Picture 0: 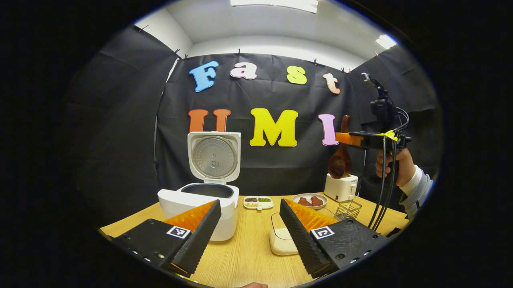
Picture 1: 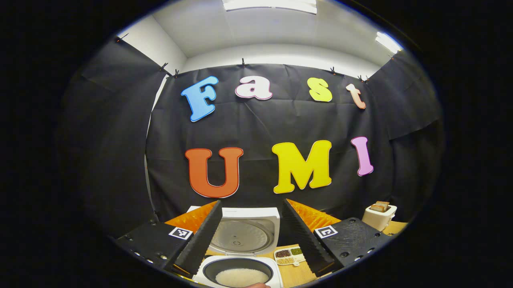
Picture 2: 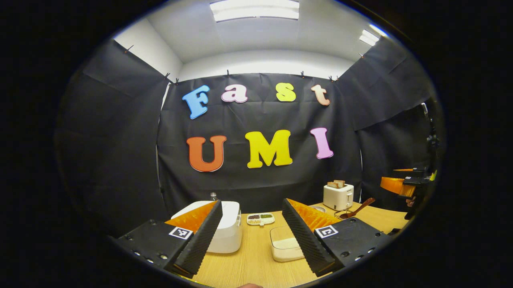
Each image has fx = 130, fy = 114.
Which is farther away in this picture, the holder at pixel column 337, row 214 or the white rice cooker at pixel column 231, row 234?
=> The holder
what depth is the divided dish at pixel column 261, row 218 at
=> ~66.2 cm
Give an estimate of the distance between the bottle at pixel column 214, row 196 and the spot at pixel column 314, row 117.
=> ~104.5 cm
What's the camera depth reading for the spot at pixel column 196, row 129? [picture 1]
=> ~67.6 cm
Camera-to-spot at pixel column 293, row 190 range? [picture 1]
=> ~62.9 cm
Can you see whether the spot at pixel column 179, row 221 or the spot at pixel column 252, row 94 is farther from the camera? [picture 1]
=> The spot at pixel column 252, row 94
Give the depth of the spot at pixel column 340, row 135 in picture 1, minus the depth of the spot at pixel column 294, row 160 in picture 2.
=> -30.1 cm
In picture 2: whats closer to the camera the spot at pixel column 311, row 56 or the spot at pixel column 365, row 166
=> The spot at pixel column 365, row 166
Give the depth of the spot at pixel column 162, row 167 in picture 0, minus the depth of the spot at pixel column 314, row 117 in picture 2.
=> -23.2 cm
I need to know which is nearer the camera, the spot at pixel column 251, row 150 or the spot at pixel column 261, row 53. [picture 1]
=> The spot at pixel column 251, row 150
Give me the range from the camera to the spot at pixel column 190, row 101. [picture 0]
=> ~87.0 cm
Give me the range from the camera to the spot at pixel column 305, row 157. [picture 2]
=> ~98.1 cm
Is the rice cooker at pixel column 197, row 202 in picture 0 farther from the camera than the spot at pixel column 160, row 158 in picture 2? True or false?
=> False
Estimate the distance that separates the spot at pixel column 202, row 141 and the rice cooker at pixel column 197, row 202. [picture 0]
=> ~31.8 cm
